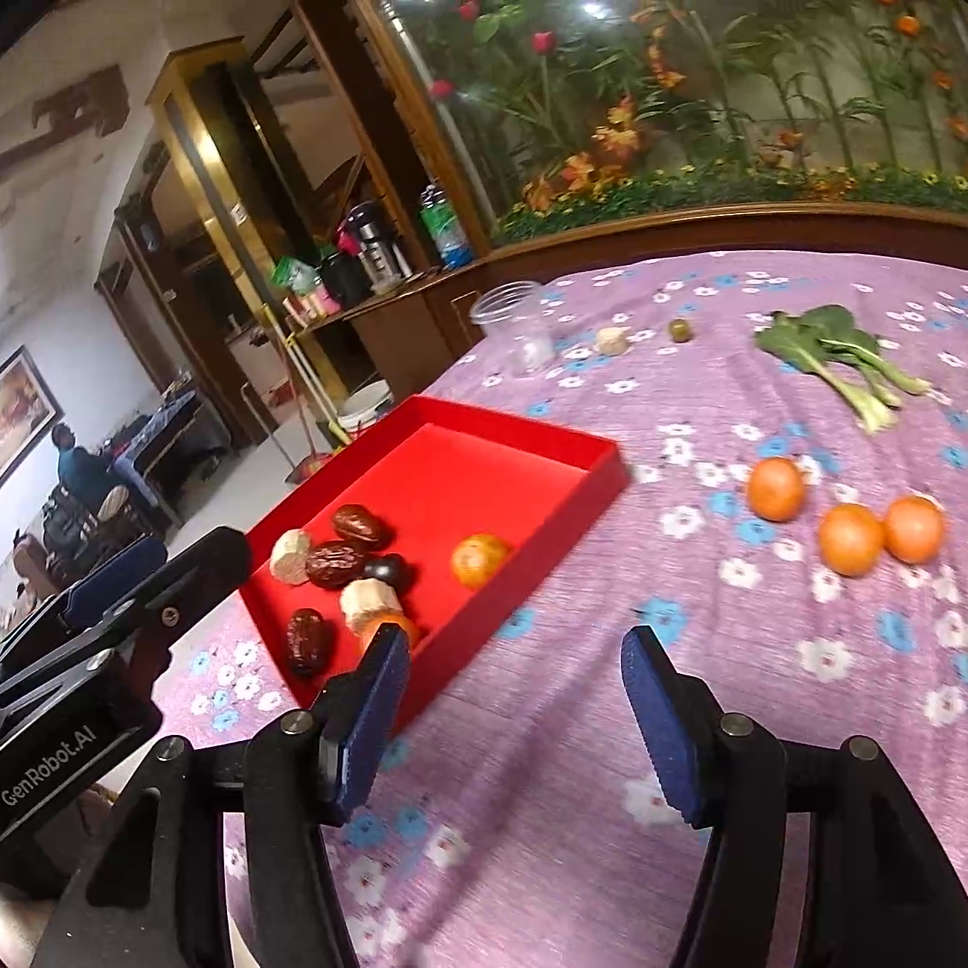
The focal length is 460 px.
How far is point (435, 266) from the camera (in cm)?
148.1
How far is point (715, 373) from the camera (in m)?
0.345
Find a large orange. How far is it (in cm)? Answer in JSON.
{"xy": [848, 532], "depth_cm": 16.9}
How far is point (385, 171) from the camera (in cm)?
123.7
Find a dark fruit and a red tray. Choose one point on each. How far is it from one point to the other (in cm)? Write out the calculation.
Dark fruit: at (389, 570), depth ≈ 27.7 cm
Red tray: at (447, 472), depth ≈ 36.7 cm
Gap in the image plane ≈ 7.2 cm
Depth gap = 36.7 − 27.7 = 9.0 cm
Total distance = √(gap in the image plane² + depth gap²) = √(7.2² + 9.0²) = 11.5 cm
